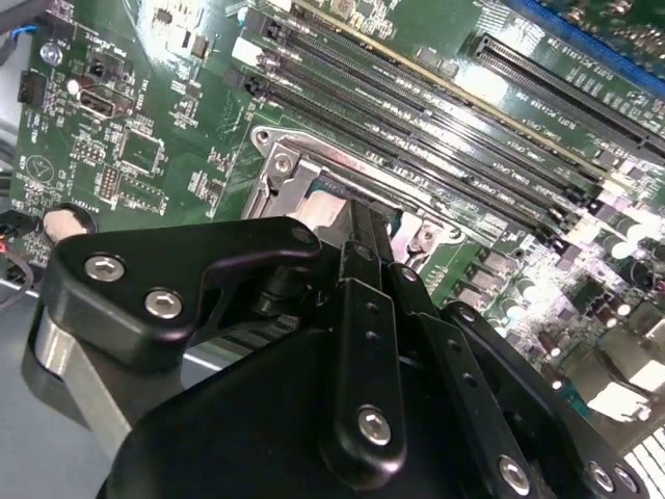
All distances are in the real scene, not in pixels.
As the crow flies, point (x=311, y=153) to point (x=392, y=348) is 0.11 meters.
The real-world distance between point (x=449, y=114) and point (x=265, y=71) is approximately 0.07 meters.
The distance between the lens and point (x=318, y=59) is 0.16 meters.
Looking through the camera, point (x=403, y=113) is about 0.16 meters away.
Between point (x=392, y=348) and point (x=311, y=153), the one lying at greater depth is point (x=311, y=153).
